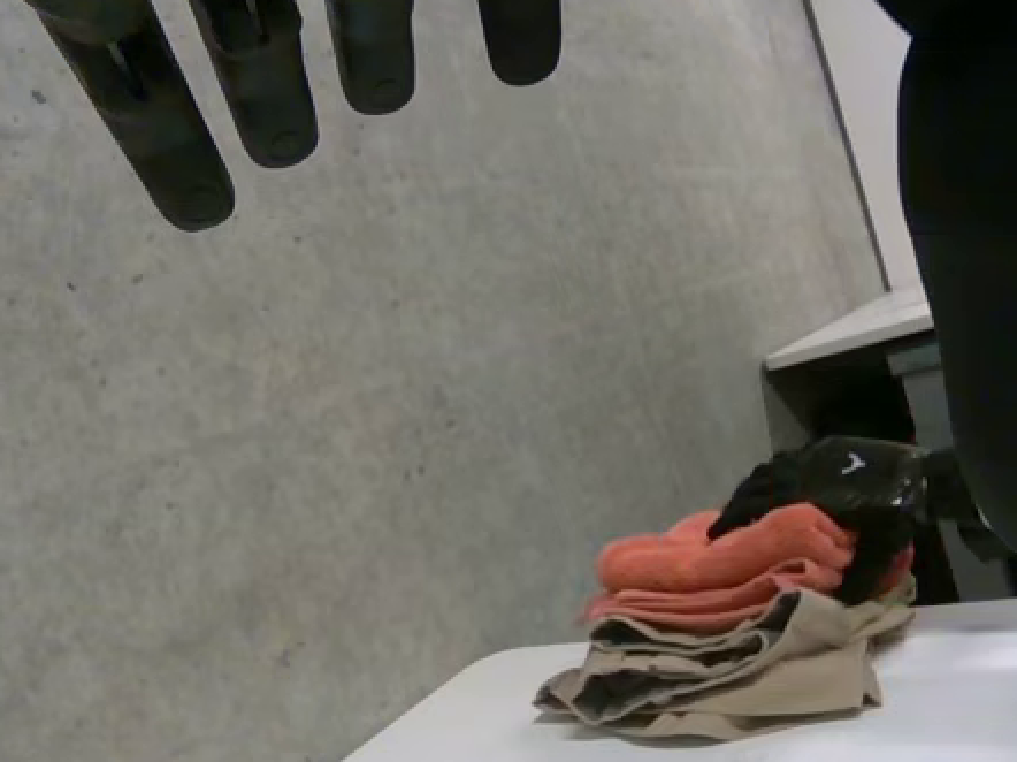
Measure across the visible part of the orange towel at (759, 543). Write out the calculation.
Physical size ≈ 19.3 cm
Opposite edges: (600, 565), (848, 532)
Size in the image = √((848 - 600)² + (565 - 532)²) = 250 px
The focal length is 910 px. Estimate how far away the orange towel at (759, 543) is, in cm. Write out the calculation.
Depth = focal length × physical size / size in the image = 910 × 19.3 / 250 = 70.3 cm
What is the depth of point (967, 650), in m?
0.611
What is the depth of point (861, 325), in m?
1.873
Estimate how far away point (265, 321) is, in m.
0.824
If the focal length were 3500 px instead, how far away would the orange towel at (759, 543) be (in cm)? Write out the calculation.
Depth = focal length × physical size / size in the image = 3500 × 19.3 / 250 = 270.2 cm
